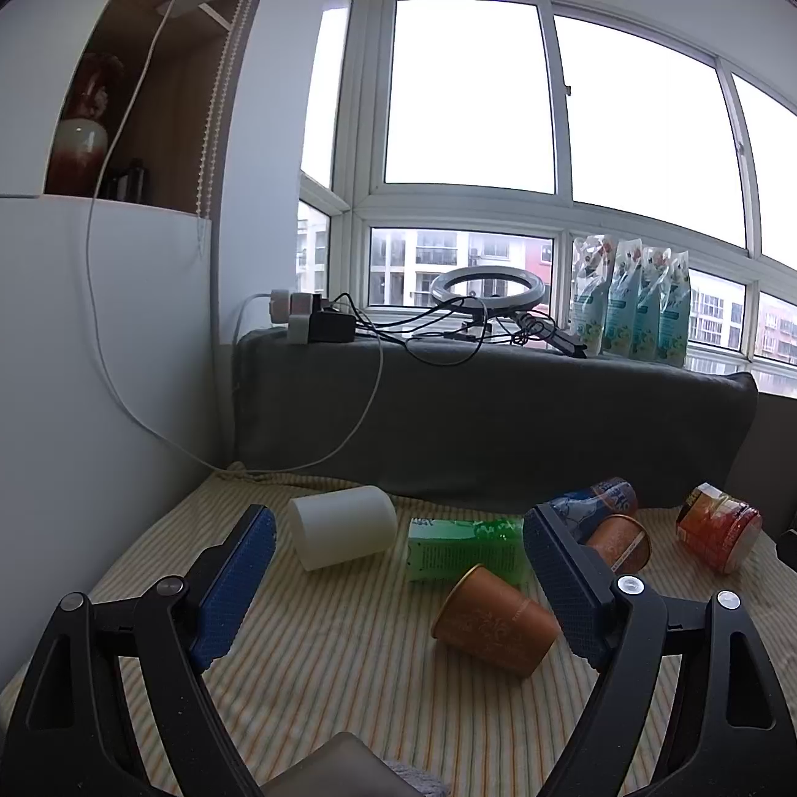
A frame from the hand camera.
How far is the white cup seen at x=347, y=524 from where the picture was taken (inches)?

roughly 13.4 inches

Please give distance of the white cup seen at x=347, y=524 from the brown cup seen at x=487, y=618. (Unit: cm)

roughly 16.0 centimeters

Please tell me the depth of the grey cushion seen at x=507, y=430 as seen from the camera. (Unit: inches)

roughly 19.2 inches

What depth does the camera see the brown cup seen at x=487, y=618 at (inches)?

roughly 9.1 inches

